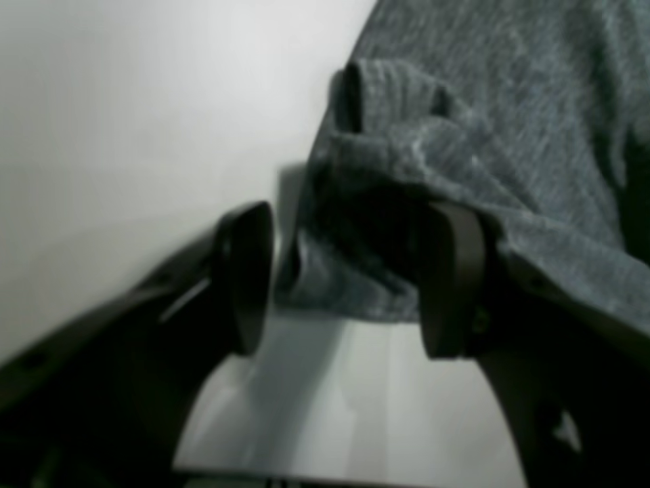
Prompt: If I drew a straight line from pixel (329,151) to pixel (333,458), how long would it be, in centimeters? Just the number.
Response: 11.6

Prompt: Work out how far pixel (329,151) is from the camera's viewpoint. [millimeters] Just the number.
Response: 119

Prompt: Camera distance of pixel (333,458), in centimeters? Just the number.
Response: 14.3

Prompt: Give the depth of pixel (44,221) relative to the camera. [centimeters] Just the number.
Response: 9.3

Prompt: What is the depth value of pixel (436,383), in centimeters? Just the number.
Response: 16.4

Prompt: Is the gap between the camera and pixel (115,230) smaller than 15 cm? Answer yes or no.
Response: Yes

